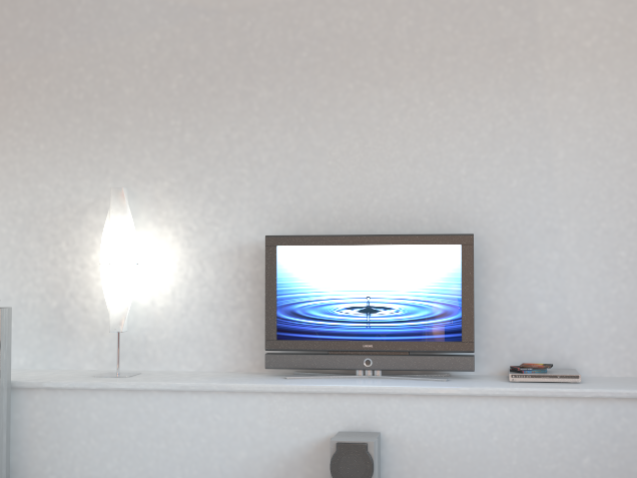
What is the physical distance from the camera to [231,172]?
616cm

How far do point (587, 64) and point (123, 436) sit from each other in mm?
3801

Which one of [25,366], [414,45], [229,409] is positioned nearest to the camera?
[229,409]

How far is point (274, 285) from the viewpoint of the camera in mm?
5821

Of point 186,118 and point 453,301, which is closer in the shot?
point 453,301

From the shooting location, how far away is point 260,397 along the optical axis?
214 inches

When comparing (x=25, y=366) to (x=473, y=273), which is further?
(x=25, y=366)

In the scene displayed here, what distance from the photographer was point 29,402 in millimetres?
5733

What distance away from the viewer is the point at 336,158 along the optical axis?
6025mm

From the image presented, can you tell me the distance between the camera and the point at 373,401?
5.32 meters

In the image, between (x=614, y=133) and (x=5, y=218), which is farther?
(x=5, y=218)

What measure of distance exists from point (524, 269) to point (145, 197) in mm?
2647

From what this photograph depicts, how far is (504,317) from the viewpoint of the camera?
18.9 ft

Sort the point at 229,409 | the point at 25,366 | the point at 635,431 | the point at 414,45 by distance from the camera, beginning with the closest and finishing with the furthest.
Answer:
the point at 635,431 < the point at 229,409 < the point at 414,45 < the point at 25,366

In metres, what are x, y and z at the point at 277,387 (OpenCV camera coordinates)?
(-0.24, 0.89, 5.38)

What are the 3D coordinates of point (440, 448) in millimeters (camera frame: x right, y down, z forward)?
(721, 1241, 5229)

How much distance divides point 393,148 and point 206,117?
1321mm

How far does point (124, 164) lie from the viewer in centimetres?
631

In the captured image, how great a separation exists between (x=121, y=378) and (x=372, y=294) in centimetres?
169

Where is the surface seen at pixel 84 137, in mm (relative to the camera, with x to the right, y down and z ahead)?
(-1647, -714, 6377)

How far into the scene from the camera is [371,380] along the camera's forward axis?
555 centimetres

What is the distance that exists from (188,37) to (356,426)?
2.92 metres

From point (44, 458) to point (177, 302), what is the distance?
51.5 inches
